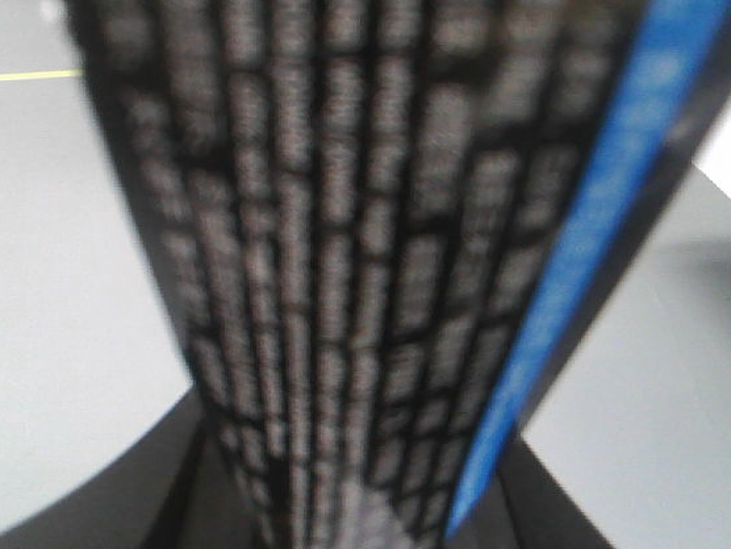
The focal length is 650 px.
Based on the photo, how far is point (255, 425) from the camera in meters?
0.061

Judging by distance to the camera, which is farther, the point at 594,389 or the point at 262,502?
the point at 594,389

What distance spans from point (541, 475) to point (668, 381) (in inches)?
56.64

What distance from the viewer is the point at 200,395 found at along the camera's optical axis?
65mm

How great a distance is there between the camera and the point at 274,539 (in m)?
0.077

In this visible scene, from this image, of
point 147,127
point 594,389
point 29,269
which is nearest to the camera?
point 147,127

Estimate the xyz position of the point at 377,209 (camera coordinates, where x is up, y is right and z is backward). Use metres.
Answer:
(0.004, 0.001, -0.044)

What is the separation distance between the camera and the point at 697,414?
1316mm

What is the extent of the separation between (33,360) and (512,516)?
1556 millimetres

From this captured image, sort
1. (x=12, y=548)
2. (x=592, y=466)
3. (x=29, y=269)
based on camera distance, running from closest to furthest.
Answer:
1. (x=12, y=548)
2. (x=592, y=466)
3. (x=29, y=269)

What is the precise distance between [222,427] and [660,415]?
140.8 cm

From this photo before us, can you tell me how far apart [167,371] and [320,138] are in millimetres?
1443

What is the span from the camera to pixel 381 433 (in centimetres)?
5.7

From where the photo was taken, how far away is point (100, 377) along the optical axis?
1.392m

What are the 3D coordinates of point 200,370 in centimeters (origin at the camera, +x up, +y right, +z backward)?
(-0.9, -1.5, -5.9)

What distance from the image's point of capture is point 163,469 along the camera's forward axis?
0.077 m

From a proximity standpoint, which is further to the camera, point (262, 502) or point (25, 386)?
point (25, 386)

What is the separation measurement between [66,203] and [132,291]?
49.9cm

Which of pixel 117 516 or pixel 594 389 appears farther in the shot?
pixel 594 389

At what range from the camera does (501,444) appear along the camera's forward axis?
0.219 ft

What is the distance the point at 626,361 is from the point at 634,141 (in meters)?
1.493

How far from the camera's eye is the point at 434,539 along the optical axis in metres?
0.074

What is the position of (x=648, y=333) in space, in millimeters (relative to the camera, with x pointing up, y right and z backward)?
(-131, 632, -1483)
